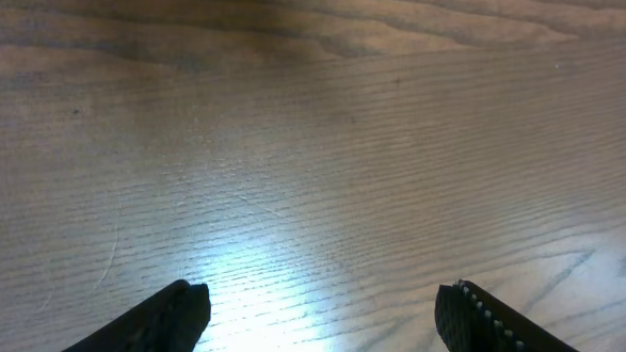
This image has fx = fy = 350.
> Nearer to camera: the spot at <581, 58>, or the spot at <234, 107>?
spot at <234, 107>
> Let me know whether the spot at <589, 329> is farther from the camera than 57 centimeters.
no
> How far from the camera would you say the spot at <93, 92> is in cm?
16.8
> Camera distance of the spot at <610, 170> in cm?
29.1
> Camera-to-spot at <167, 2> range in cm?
17.2
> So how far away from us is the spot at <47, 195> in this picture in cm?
16.8
